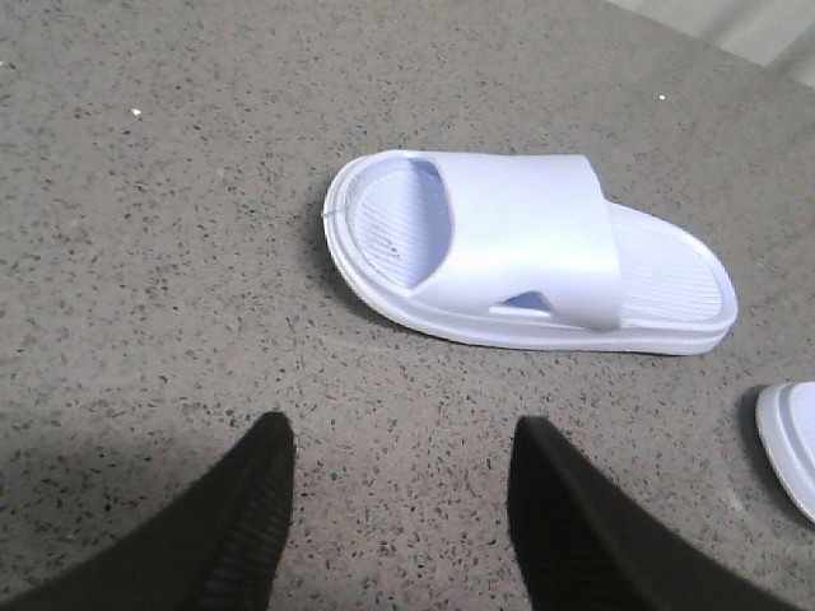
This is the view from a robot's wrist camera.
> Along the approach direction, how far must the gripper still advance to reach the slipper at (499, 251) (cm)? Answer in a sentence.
In the gripper's forward direction, the gap from the tips to the slipper at (499, 251) measures 14.9 cm.
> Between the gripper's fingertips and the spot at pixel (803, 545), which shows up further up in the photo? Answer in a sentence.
The gripper's fingertips are further up in the photo.
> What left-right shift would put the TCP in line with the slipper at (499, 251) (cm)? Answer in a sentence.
I need to move sideways to line up with the slipper at (499, 251), and the move is 4.0 cm to the right.
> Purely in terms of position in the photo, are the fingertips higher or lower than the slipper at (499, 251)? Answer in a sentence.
The fingertips are lower in the photo.
